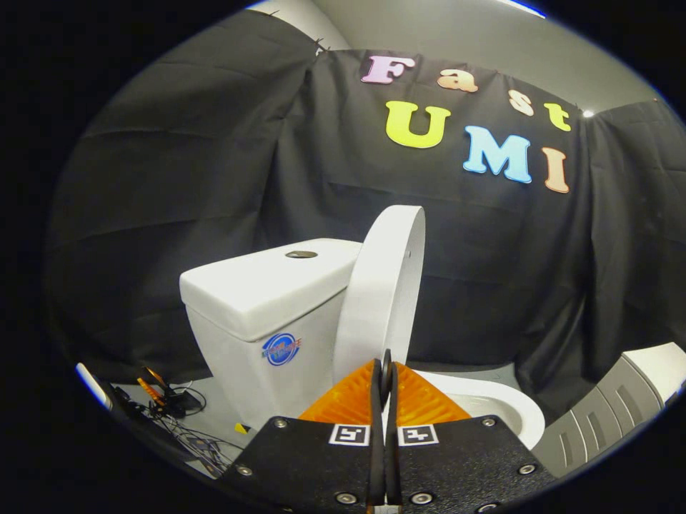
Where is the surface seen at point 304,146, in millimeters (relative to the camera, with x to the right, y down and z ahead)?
(-203, -578, 962)

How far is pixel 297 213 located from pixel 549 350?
144.0 cm

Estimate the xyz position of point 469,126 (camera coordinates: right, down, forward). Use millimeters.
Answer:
(570, -753, 853)

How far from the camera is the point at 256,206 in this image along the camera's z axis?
92.6 centimetres

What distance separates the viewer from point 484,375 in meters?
0.899

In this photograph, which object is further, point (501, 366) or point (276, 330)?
point (501, 366)

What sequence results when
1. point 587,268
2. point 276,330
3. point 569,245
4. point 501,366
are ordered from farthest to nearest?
point 501,366, point 569,245, point 587,268, point 276,330

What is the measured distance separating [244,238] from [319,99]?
2.772 feet

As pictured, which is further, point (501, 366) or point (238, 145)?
point (501, 366)

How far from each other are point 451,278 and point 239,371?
932 mm

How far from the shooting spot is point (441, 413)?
0.235ft

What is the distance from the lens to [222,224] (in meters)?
0.815

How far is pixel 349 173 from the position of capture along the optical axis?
3.177ft

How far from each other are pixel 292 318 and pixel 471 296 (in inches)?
37.43

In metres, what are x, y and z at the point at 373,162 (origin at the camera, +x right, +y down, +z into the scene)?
(0.117, -0.482, 0.955)

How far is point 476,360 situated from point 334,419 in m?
1.257

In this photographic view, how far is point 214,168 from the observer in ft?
2.413

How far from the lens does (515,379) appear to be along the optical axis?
82.1 cm

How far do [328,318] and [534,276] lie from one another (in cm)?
108.4

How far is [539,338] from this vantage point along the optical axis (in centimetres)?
83.1

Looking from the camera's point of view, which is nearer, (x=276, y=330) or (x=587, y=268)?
(x=276, y=330)

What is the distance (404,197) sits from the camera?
94.5cm

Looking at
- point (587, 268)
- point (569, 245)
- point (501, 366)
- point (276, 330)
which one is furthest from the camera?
point (501, 366)
